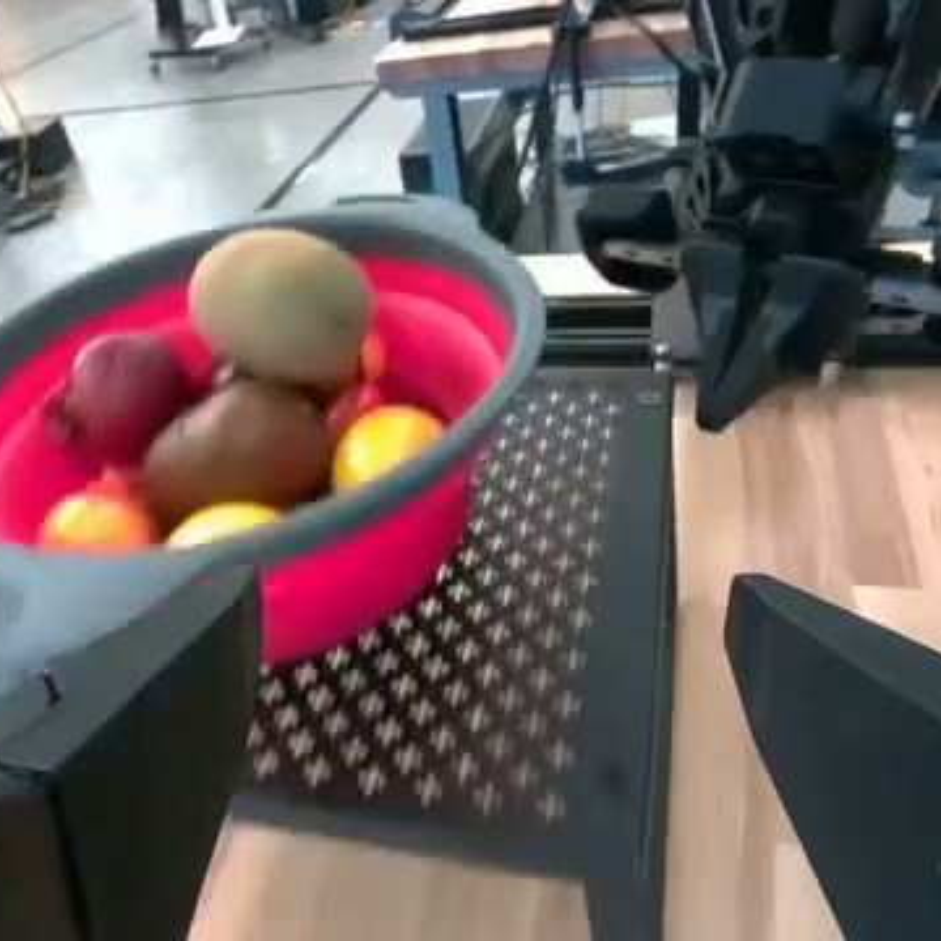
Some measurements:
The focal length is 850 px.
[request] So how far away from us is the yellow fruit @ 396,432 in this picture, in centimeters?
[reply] 28.5 cm
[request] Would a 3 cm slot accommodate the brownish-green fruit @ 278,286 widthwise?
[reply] nope
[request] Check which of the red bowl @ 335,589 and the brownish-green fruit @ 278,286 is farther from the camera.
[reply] the brownish-green fruit
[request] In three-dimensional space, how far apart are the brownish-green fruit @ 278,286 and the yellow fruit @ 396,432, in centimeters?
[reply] 6.1 cm
